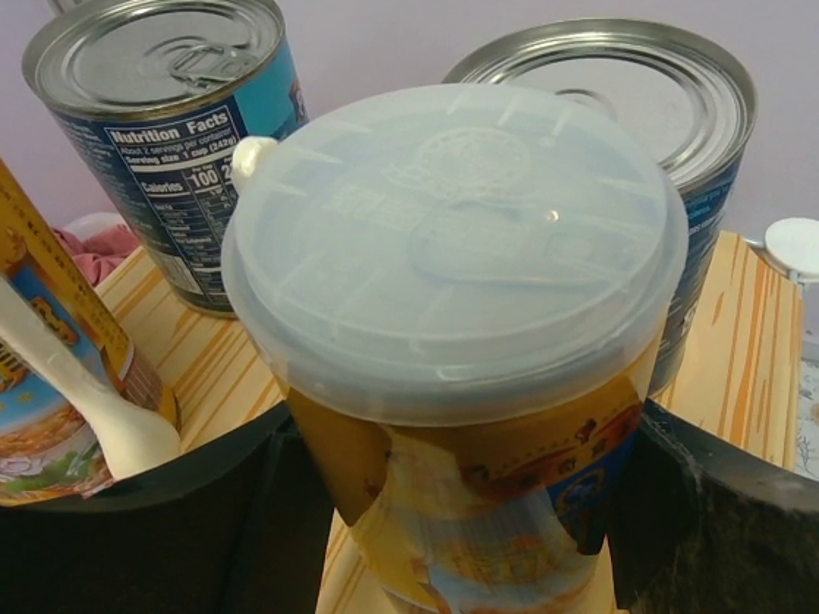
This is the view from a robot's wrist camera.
<question>how wide the white lid located at column 449, row 252 is, in m? Reply in plain English.</question>
<answer>The white lid located at column 449, row 252 is roughly 0.061 m across.</answer>
<question>Say the depth of the white lid located at column 449, row 252. (in m) Reply in plain English.</question>
<answer>Along the camera's viewing axis, the white lid located at column 449, row 252 is 0.071 m out.</answer>
